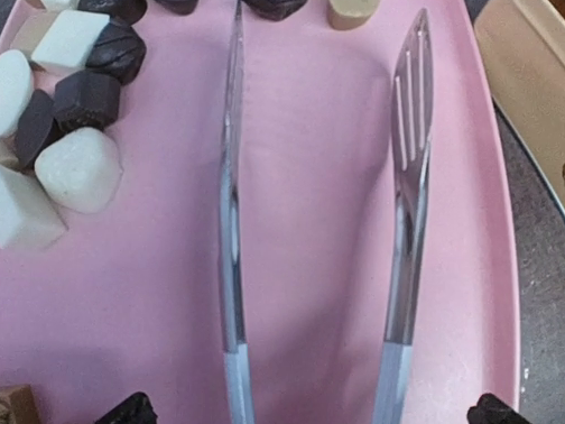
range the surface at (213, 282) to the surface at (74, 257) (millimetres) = 54
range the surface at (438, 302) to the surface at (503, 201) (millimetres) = 45
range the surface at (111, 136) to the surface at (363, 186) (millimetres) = 99
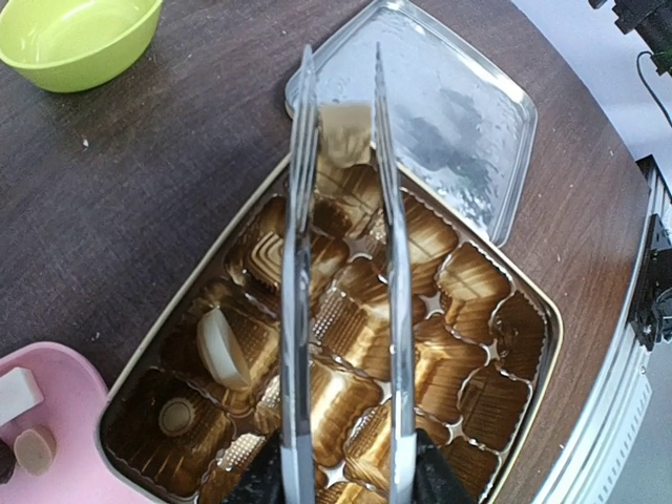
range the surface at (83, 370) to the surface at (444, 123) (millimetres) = 285
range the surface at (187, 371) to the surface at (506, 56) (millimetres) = 404
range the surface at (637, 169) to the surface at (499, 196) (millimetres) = 346
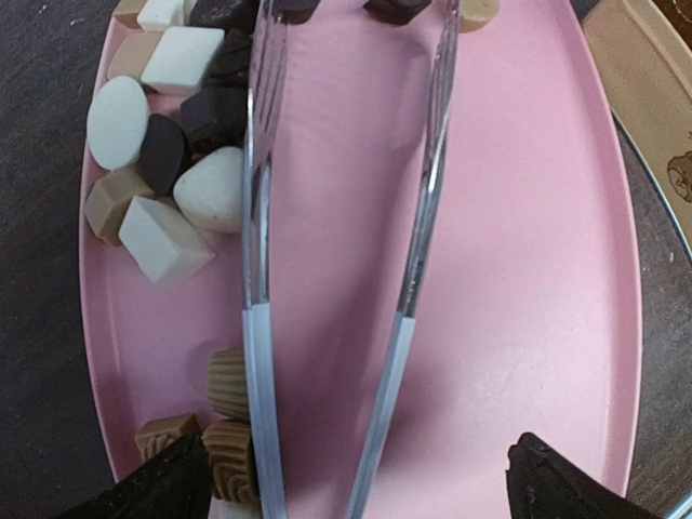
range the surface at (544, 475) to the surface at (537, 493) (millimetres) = 8
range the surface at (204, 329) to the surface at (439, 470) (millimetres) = 105
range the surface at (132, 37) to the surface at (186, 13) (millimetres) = 27
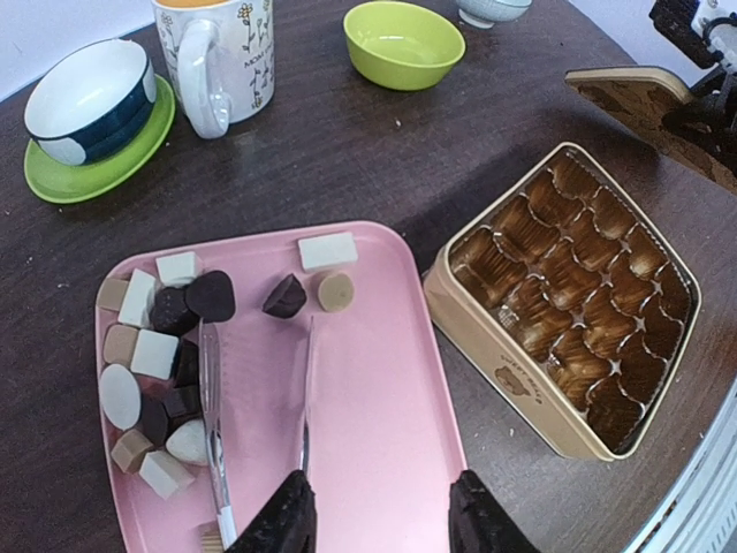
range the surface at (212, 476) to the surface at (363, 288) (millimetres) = 152
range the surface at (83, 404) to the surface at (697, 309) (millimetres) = 466
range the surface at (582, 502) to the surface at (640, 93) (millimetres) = 346
